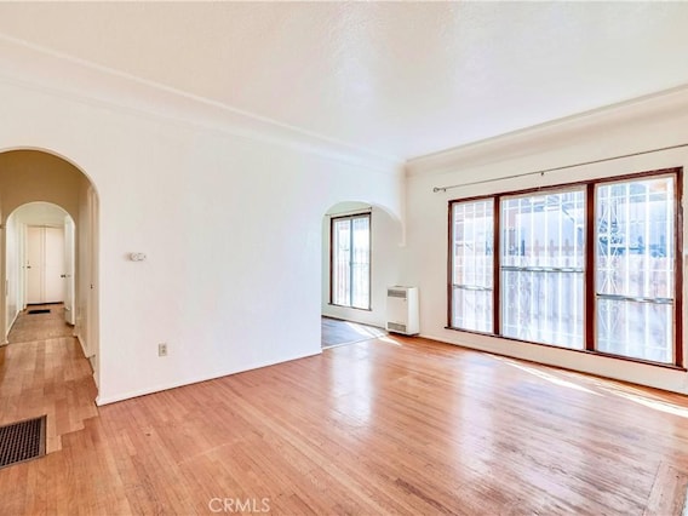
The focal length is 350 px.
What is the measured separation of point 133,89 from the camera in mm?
3082

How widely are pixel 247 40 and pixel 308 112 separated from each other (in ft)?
4.23

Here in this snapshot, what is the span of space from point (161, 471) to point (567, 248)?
4.78 m

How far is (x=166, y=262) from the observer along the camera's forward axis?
353 cm

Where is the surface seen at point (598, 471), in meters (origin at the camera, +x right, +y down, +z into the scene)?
(1.63, 1.37, 2.33)

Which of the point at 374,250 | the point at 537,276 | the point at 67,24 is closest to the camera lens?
the point at 67,24

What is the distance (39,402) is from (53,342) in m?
2.80

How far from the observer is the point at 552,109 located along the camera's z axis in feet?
12.5

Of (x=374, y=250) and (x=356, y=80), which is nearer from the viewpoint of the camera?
(x=356, y=80)

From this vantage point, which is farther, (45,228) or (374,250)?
(45,228)

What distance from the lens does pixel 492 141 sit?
15.6ft

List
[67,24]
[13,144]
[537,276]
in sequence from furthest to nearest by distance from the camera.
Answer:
[537,276] > [13,144] > [67,24]

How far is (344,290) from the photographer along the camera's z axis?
7738 millimetres

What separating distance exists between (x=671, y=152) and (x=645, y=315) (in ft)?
5.66

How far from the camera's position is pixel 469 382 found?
12.8 ft

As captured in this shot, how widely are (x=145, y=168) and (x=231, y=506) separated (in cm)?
300

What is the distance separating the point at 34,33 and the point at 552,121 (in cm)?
487

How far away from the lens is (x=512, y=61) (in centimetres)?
283

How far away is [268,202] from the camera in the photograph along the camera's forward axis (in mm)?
4354

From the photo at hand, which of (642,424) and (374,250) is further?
(374,250)

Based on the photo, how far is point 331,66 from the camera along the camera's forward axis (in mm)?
2842

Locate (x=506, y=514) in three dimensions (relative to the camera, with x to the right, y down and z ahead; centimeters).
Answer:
(87, 137, 192)

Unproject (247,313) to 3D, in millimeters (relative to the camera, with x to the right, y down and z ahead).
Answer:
(-1166, 663, 4196)
